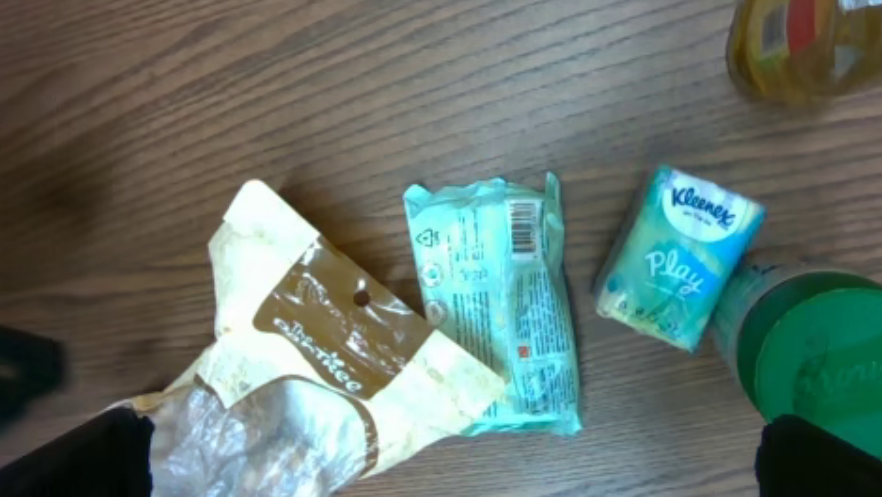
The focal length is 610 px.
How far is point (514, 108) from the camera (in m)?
0.304
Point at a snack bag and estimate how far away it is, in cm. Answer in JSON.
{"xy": [330, 384], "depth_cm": 30.3}
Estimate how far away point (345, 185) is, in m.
0.324
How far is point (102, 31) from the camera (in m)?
0.336
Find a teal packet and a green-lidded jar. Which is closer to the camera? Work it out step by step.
Teal packet: pixel (488, 230), depth ≈ 29.2 cm
Green-lidded jar: pixel (835, 352), depth ≈ 21.3 cm
Comparison: 21.3 < 29.2
Answer: green-lidded jar
